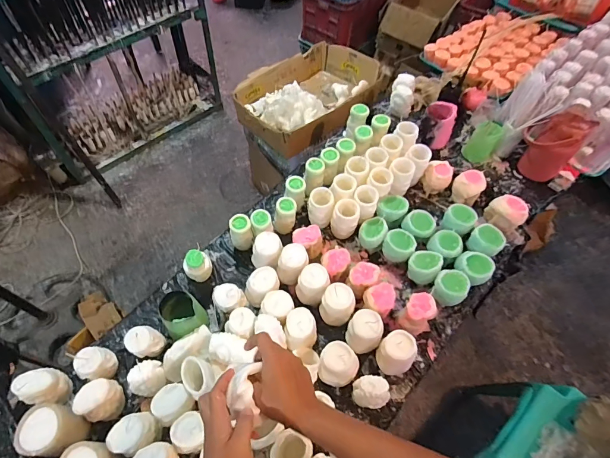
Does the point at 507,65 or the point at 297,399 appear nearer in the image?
the point at 297,399

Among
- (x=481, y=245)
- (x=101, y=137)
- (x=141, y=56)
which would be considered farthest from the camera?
(x=141, y=56)

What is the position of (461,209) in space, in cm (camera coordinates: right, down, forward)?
(36.4, -4.4, 88.7)

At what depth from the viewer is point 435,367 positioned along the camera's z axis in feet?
4.642

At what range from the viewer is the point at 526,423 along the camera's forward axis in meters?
0.983

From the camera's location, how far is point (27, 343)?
4.253ft

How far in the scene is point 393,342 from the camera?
0.699 metres

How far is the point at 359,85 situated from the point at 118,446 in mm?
1252

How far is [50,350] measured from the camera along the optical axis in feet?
4.153

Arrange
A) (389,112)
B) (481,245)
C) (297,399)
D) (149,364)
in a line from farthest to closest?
(389,112), (481,245), (149,364), (297,399)

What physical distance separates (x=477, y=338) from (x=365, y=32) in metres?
1.607

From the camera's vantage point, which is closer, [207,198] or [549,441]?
[549,441]

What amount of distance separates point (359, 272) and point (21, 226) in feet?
5.619

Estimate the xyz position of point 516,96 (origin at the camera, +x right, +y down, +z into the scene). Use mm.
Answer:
(539, -342, 993)

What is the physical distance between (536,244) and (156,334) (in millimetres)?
1645

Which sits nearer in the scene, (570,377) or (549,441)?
(549,441)

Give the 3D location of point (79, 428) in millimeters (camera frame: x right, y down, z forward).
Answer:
(-427, 378, 622)

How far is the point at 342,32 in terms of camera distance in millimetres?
1844

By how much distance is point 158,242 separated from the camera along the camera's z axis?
1639 mm

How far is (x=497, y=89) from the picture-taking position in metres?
1.162

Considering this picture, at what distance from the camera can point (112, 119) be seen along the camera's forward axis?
1863mm

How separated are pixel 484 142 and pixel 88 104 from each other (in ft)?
6.464

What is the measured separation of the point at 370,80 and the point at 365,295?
86.8 cm
